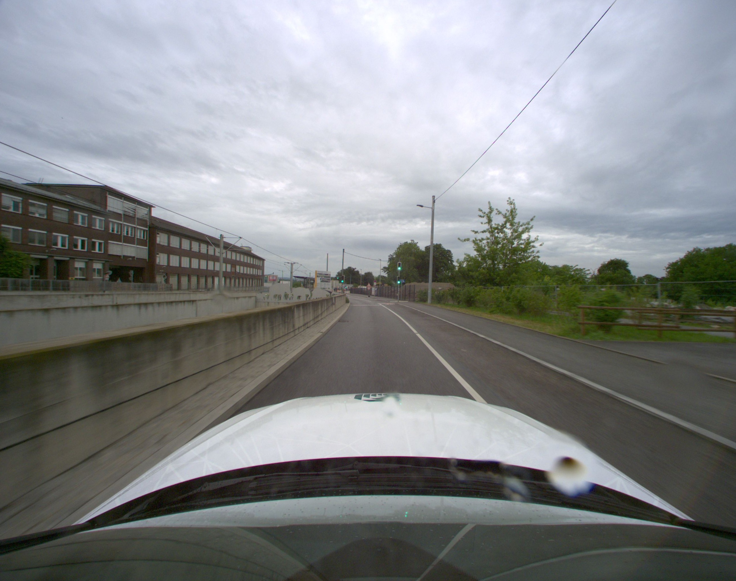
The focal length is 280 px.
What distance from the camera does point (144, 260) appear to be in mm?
56552

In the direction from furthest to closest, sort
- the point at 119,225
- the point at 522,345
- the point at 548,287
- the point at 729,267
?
the point at 729,267, the point at 119,225, the point at 548,287, the point at 522,345

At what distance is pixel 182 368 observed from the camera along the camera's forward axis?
134 inches

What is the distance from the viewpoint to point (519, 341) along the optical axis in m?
7.70

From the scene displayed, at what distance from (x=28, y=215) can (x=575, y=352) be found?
196 feet

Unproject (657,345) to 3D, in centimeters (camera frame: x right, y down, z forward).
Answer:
(740, 145, 717)

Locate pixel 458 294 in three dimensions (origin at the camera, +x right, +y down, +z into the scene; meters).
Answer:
(7.64, 0.45, 24.70)

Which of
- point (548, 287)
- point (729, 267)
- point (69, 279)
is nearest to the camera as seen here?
point (548, 287)

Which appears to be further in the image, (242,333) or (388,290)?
(388,290)

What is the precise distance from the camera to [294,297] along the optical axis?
28951mm

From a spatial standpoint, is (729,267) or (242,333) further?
(729,267)

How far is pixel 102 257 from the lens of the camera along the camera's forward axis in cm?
4653

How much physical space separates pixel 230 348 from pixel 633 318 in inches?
510

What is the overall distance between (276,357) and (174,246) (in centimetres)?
7461

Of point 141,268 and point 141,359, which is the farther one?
point 141,268

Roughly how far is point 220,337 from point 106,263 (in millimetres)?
60917

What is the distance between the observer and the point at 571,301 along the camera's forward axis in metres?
11.5

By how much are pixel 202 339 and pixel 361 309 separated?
1806 centimetres

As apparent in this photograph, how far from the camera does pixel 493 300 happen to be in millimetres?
19258

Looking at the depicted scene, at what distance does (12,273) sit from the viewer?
3266 centimetres

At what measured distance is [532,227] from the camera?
110ft

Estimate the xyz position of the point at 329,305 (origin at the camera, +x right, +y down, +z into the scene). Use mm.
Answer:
(-2465, 935, 15450)

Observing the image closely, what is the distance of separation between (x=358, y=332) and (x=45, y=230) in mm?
54130
